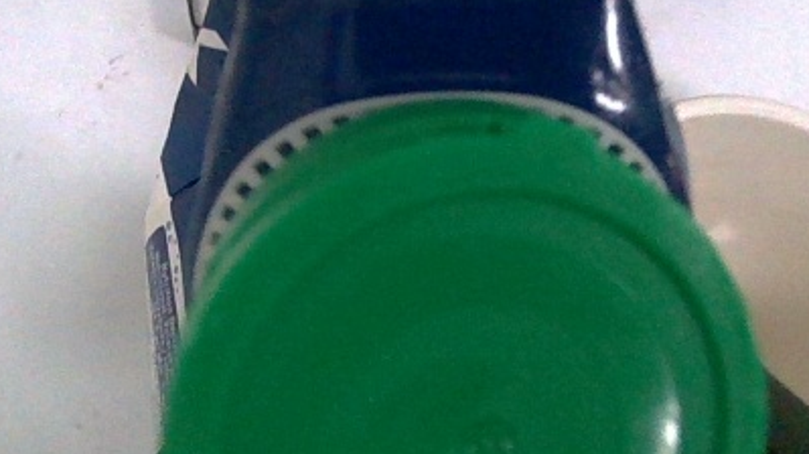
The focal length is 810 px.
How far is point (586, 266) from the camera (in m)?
0.059
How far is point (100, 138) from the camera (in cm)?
25.6
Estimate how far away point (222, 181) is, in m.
0.064
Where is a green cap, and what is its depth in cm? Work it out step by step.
Position in the image: (471, 369)
Edges: (183, 345), (753, 345)
Size in the image = 753 - 183 = 570 px
True size ≈ 4.2 cm
Distance = focal length × true size / size in the image = 810 × 4.2 / 570 = 6.0 cm
